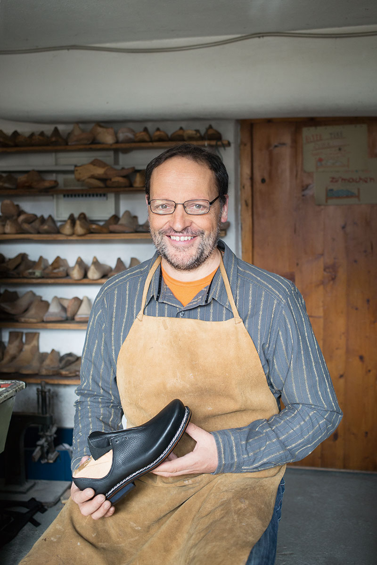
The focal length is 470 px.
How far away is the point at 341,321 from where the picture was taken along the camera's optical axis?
3244 mm

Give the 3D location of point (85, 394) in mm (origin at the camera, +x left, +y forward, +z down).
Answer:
(352, 1623, 385)

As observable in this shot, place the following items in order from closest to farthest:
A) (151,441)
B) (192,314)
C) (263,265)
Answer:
(151,441)
(192,314)
(263,265)

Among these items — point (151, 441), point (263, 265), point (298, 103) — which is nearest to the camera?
point (151, 441)

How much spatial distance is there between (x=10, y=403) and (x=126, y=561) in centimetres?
110

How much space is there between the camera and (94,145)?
3074 millimetres

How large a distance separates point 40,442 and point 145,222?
1.56 m

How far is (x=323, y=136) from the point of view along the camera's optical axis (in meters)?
3.16

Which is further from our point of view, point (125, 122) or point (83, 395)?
point (125, 122)

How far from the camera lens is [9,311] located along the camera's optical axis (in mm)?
3197

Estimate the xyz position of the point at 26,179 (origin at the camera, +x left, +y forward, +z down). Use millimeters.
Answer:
(1072, 3133, -683)

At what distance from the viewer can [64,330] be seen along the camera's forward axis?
3451mm

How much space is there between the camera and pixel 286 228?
10.7 ft

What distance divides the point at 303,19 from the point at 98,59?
1.26m

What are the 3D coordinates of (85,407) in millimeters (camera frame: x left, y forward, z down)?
(347, 1591, 418)

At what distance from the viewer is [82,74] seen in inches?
118

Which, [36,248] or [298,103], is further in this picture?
[36,248]

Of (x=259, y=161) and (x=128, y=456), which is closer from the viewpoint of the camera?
(x=128, y=456)

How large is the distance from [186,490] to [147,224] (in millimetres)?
1901

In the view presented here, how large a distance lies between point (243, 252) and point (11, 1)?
197 cm

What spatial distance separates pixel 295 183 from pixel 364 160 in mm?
458

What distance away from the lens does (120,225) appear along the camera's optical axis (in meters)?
3.05

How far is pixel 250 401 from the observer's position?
1512 mm
